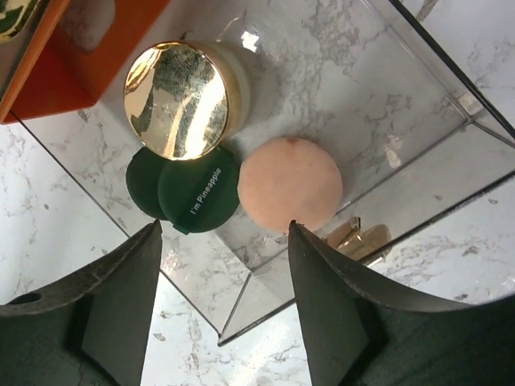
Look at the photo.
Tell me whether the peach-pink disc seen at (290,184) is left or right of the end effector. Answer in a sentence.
Compared with the jaws, the peach-pink disc seen at (290,184) is off to the right.
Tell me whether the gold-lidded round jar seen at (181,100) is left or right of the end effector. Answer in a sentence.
Compared with the jaws, the gold-lidded round jar seen at (181,100) is off to the left.
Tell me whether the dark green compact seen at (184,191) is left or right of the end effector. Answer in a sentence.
Compared with the jaws, the dark green compact seen at (184,191) is off to the left.
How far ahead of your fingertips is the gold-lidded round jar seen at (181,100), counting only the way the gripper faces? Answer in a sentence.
The gold-lidded round jar seen at (181,100) lies ahead of the gripper tips, along the gripper axis, by 5.2 cm.
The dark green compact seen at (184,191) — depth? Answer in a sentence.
The dark green compact seen at (184,191) lies at roughly 19.8 cm from the camera.
